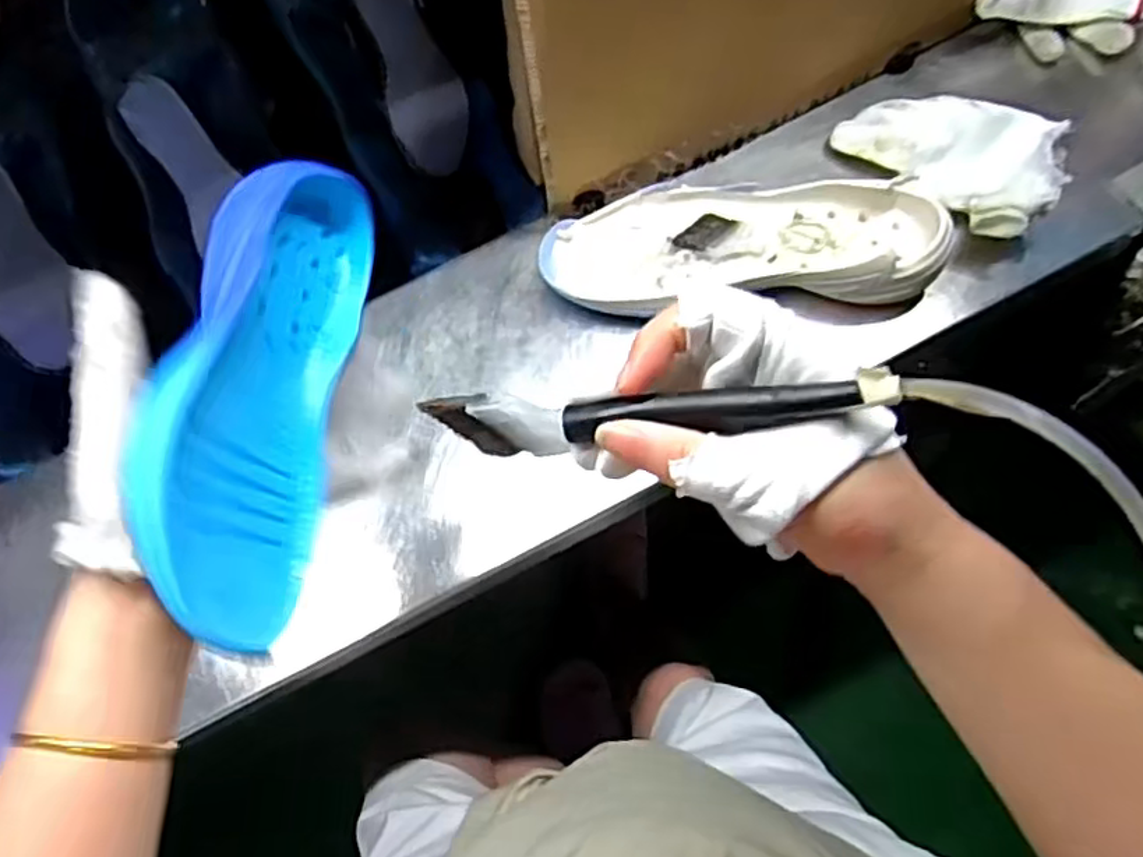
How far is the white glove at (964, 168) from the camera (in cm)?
63.8
